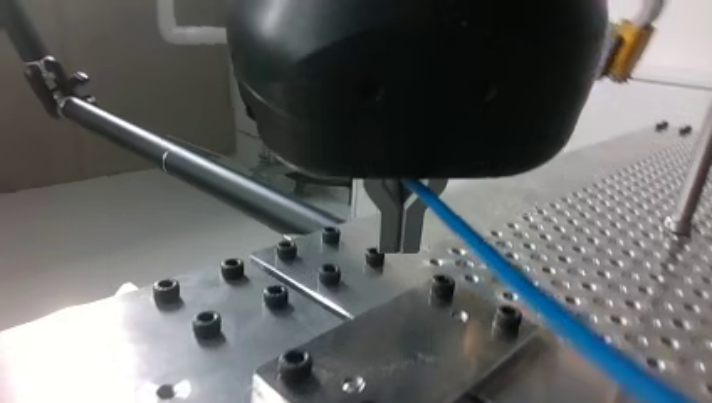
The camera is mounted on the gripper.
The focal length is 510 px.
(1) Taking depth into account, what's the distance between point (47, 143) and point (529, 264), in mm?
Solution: About 2245 mm
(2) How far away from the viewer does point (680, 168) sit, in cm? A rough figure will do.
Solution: About 49 cm
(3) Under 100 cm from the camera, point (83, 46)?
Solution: No
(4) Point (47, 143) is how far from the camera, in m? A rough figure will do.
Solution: About 2.04 m
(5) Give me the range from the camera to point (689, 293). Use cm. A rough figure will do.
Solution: About 25 cm
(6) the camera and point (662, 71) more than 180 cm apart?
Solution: No
